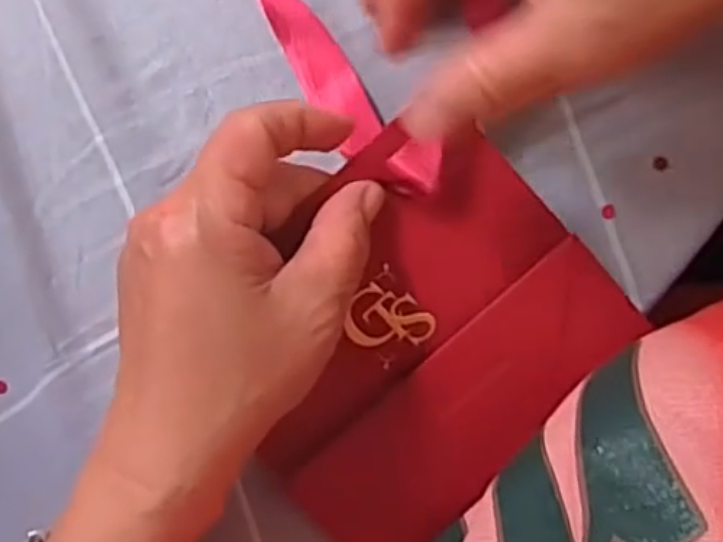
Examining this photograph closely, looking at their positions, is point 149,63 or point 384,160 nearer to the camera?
point 384,160

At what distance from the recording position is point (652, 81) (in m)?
0.311

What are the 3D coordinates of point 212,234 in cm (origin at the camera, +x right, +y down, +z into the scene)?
(-4.3, -1.1, 24.0)

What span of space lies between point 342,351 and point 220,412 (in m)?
0.069

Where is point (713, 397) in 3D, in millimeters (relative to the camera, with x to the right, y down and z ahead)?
(99, 36, 242)

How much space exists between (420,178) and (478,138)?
3.1 cm

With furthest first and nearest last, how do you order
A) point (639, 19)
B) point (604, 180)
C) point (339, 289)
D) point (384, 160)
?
point (604, 180)
point (384, 160)
point (339, 289)
point (639, 19)

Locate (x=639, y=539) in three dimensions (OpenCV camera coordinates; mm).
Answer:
(75, 72, 232)

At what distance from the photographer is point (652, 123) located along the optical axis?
31.3 centimetres

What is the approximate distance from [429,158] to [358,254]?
1.66 inches

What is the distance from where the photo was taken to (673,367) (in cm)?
26.0

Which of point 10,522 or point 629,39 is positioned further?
point 10,522

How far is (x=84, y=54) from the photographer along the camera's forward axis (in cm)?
31.4

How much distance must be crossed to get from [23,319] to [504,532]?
19.4 centimetres

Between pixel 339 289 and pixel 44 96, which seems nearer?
pixel 339 289

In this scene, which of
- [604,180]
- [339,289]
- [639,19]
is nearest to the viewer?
[639,19]

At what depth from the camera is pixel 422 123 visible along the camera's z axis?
25.0 centimetres

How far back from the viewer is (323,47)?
1.008 ft

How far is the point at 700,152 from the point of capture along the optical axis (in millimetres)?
312

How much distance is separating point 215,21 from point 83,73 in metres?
0.053

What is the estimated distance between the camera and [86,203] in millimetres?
323

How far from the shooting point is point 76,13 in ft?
1.029

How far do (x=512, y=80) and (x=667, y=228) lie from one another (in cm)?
10.7
